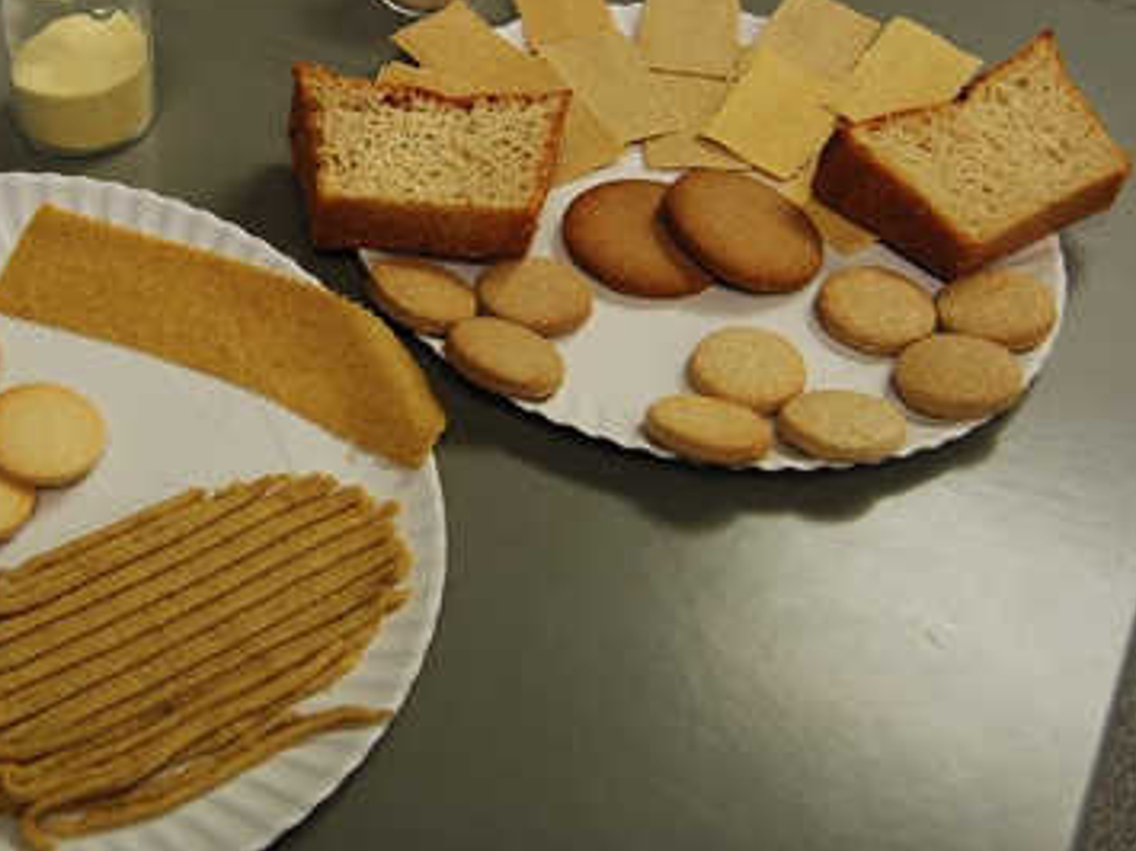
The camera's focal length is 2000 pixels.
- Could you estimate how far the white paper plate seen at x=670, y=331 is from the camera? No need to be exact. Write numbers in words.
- sixty-one centimetres
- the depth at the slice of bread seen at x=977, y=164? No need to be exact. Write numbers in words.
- sixty-four centimetres
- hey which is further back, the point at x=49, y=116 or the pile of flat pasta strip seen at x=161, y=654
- the point at x=49, y=116
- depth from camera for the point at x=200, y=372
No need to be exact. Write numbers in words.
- fifty-nine centimetres
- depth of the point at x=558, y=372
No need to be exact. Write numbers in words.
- fifty-nine centimetres
